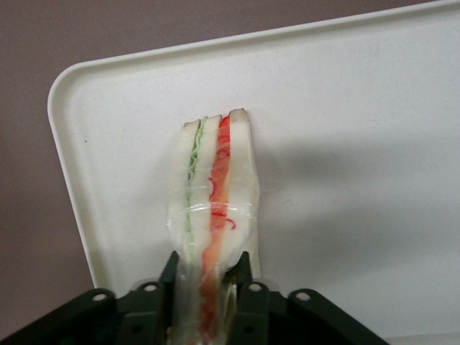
**Question:** How do I reposition the tool tip sideways and up or down so it's aimed at the tray at pixel (345, 108)?
**Answer:** right: 93 millimetres and up: 94 millimetres

**Question:** vertical distance from gripper axis to the sandwich at pixel (212, 187) (end-effector frame)?
**Answer:** up: 49 millimetres

**Question:** Relative to my fingertips, how far to the side is the sandwich at pixel (212, 187)?
**Answer:** right: 2 millimetres

